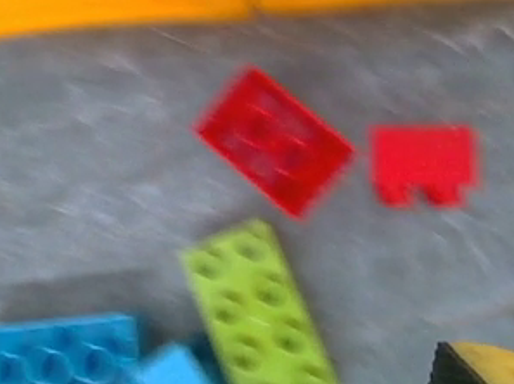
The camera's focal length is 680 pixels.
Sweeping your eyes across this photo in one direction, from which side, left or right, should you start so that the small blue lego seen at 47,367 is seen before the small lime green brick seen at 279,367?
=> Left.
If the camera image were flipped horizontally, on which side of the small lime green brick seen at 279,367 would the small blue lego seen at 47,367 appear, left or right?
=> Right.
